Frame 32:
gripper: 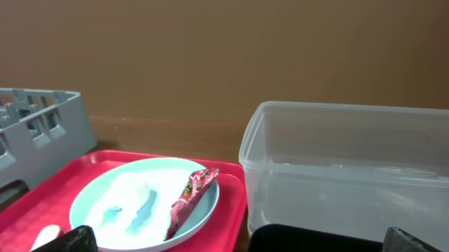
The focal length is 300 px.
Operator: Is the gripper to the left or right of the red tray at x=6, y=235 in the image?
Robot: Right
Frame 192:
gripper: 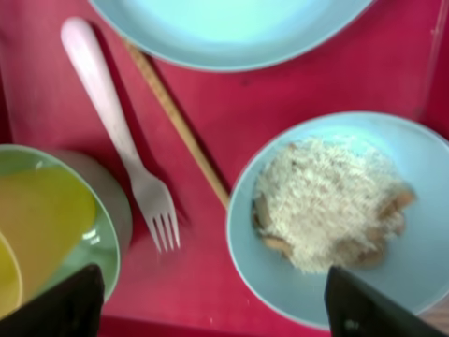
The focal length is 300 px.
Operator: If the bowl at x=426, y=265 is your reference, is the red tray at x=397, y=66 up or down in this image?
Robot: Up
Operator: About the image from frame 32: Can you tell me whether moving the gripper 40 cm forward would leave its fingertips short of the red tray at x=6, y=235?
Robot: No
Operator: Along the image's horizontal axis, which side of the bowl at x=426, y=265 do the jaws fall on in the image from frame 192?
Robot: Left
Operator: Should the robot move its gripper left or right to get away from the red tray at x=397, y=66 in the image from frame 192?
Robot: Left
